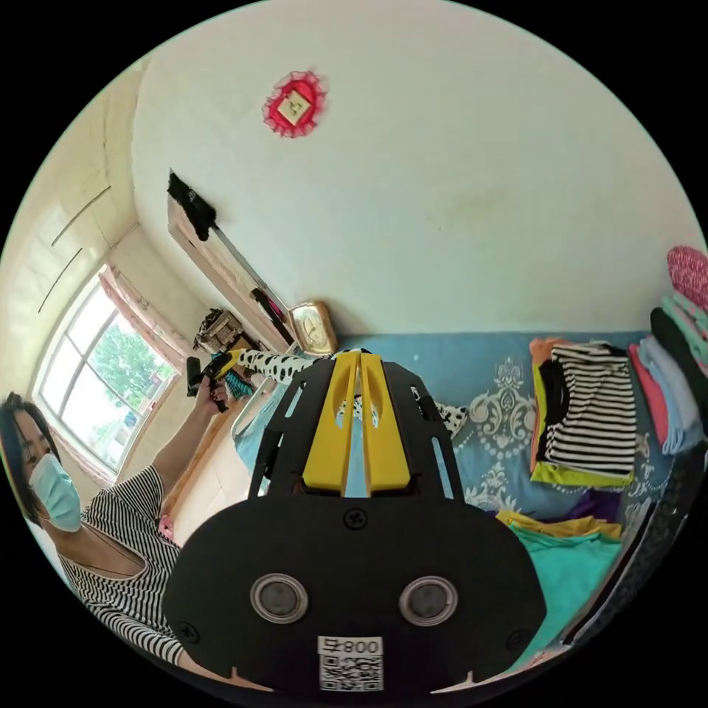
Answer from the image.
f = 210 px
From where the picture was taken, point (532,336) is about 54.4 cm away.
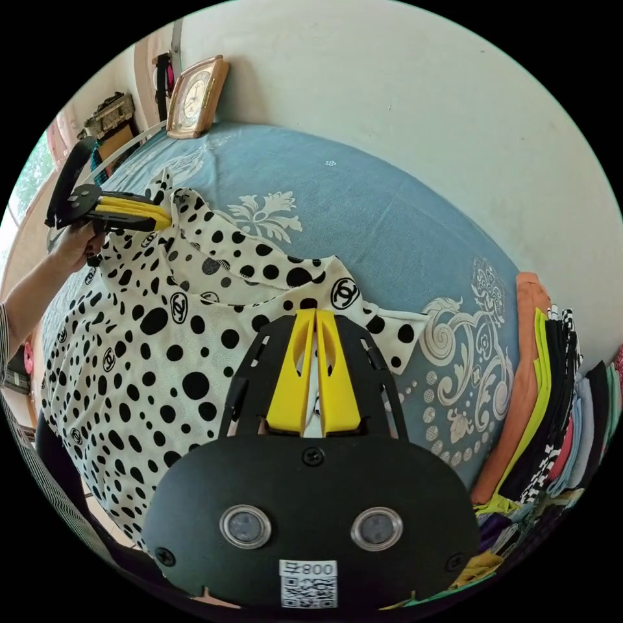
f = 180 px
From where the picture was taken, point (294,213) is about 22.0 cm away.
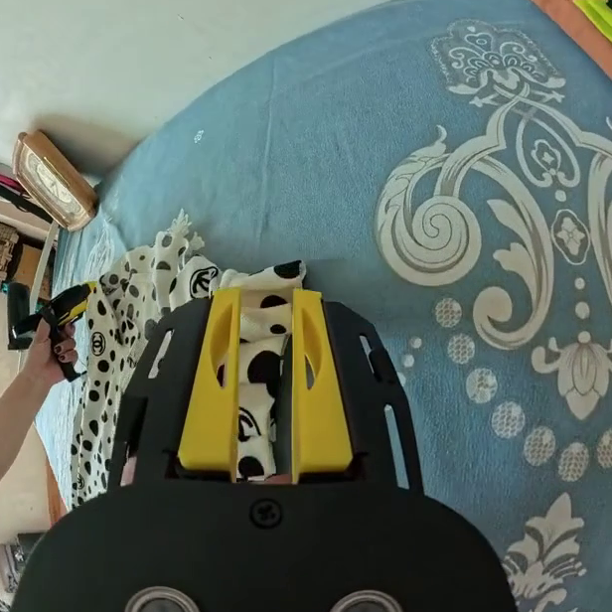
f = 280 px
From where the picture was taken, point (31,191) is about 59.1 cm away.
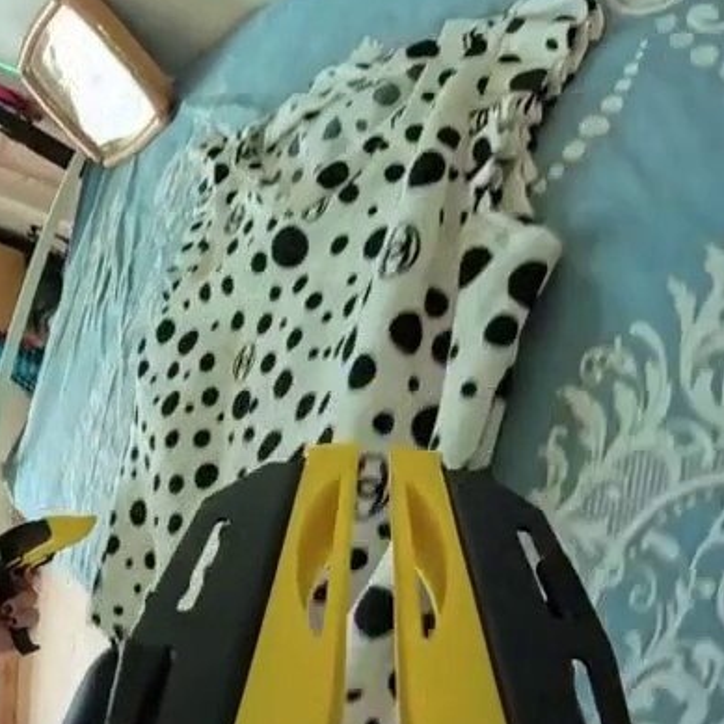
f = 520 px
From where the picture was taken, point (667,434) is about 19.3 cm away.
